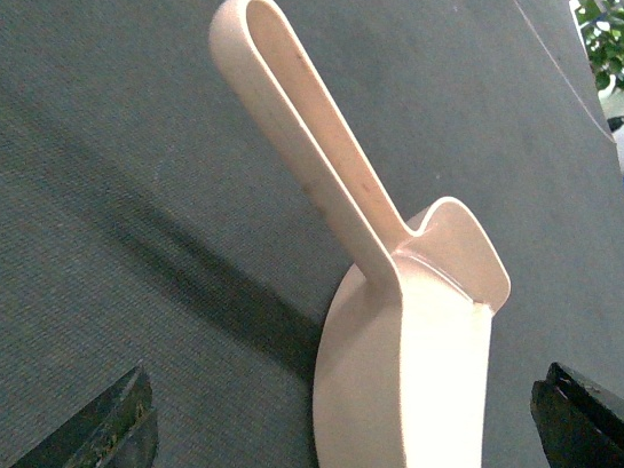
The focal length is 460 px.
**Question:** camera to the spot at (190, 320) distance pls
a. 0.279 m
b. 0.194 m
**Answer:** b

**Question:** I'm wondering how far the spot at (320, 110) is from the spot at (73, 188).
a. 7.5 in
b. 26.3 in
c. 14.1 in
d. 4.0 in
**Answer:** d

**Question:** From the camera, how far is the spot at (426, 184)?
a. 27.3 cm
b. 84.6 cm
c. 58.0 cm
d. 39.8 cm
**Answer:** d

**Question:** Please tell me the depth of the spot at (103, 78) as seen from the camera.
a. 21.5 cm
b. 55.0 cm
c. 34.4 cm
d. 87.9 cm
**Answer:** a

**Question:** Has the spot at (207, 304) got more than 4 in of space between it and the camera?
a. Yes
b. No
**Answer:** a

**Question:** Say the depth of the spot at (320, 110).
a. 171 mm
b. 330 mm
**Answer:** a

